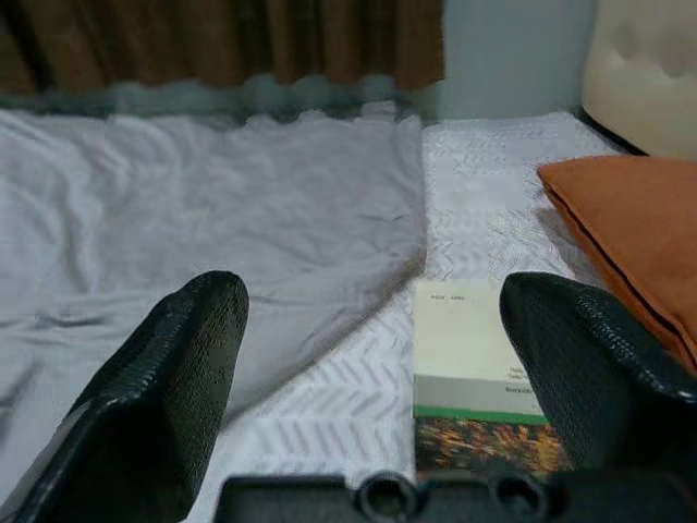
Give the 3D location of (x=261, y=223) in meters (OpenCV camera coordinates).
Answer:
(-0.130, -0.050, 0.662)

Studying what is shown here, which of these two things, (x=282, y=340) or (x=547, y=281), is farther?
(x=282, y=340)

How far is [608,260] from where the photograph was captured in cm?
45.1

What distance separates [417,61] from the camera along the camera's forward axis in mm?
911

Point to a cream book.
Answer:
(467, 348)

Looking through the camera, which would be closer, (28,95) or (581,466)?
(581,466)

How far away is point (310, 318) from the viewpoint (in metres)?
0.454

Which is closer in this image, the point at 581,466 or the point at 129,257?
the point at 581,466

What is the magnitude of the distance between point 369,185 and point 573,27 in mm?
609

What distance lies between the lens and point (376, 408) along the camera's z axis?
1.284 feet

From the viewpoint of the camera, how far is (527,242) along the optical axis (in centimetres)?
59.8

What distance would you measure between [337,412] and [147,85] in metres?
0.958

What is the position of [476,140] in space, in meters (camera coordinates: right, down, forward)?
(0.268, -0.246, 0.924)

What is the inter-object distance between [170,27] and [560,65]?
87.1 centimetres

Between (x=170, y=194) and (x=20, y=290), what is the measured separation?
281 mm

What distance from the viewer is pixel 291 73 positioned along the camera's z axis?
94.6 cm

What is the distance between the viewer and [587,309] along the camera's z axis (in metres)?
0.074

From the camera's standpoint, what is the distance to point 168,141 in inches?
37.63
